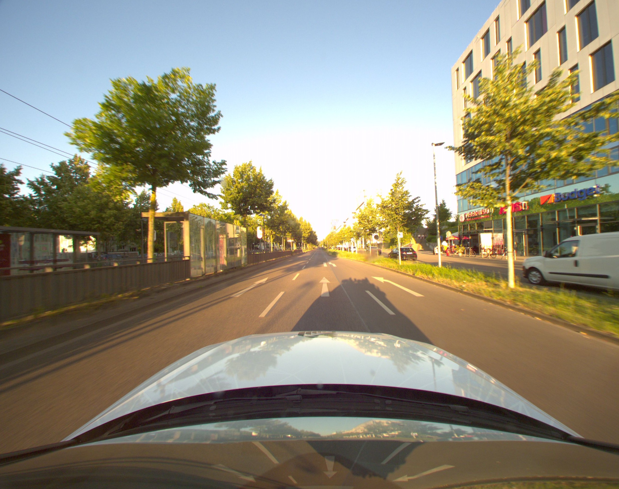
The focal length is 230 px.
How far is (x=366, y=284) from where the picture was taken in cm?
977

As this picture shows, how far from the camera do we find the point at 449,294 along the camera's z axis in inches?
290

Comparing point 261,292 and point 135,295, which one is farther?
point 261,292

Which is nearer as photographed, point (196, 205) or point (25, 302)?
point (25, 302)

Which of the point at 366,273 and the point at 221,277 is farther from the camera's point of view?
the point at 366,273

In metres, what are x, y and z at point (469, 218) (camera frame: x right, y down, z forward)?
(19.61, -3.04, 29.11)

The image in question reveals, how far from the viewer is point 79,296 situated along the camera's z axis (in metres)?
4.94

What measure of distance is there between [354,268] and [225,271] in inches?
360

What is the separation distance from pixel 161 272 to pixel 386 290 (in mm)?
7640

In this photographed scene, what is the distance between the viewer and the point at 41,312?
418 cm

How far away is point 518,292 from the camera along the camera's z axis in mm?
6637

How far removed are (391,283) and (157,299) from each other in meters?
8.46

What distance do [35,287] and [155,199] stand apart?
457cm

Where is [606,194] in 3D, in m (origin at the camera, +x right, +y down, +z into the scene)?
(19.32, -3.17, 15.29)

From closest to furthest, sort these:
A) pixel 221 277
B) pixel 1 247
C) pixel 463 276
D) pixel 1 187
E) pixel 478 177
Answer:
pixel 478 177, pixel 463 276, pixel 221 277, pixel 1 247, pixel 1 187

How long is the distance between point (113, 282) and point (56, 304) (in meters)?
1.29

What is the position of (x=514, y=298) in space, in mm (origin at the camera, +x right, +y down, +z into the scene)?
(5308, 1434, 6110)

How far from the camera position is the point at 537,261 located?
850 cm

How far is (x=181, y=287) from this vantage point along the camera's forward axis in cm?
820

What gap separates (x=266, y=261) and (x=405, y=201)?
13345mm

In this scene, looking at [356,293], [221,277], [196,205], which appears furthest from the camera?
[196,205]

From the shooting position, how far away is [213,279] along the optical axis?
1063 cm

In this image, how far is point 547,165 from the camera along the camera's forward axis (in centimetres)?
659
